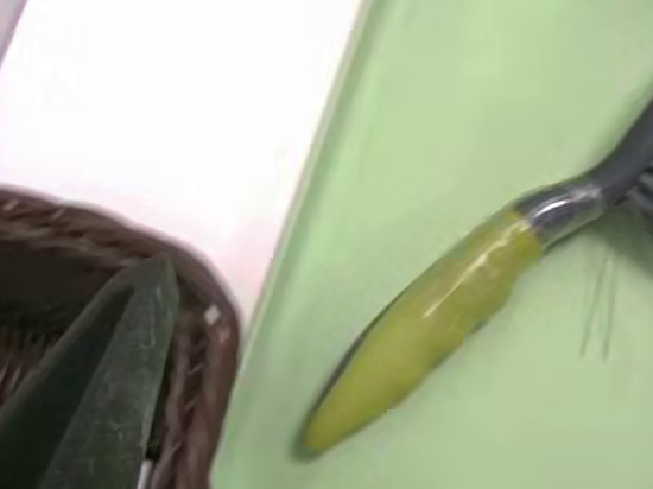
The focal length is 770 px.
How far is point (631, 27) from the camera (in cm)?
31.2
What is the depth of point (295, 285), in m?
0.316
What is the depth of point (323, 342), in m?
0.310
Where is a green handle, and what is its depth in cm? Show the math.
Position in the image: (452, 297)
Edges: (303, 441), (529, 224)
Size in pixels = sqrt((529 - 303)^2 + (441 - 224)^2) = 313 px
Actual size: about 11.5 cm
Distance from the camera = focal length * actual size / size in pixels = 770 * 11.5 / 313 = 28.3 cm
